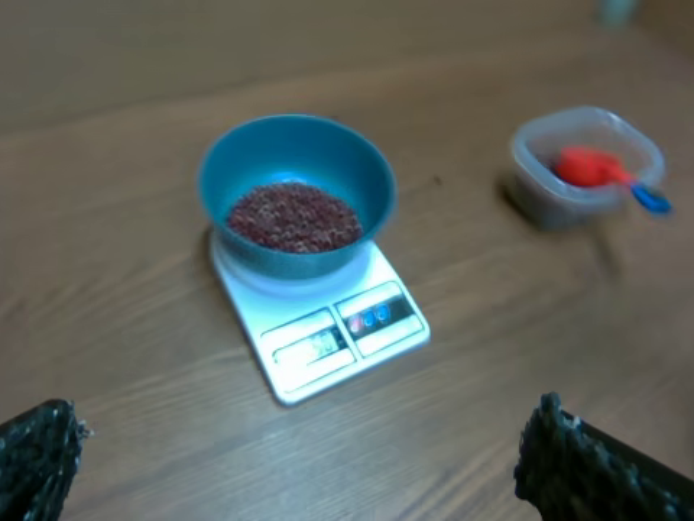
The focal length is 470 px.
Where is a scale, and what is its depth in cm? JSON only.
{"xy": [333, 323], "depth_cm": 41.9}
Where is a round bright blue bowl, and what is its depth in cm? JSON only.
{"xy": [285, 146], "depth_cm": 46.8}
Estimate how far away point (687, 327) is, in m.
0.48
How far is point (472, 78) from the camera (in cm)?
71.9
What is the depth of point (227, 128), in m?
0.59
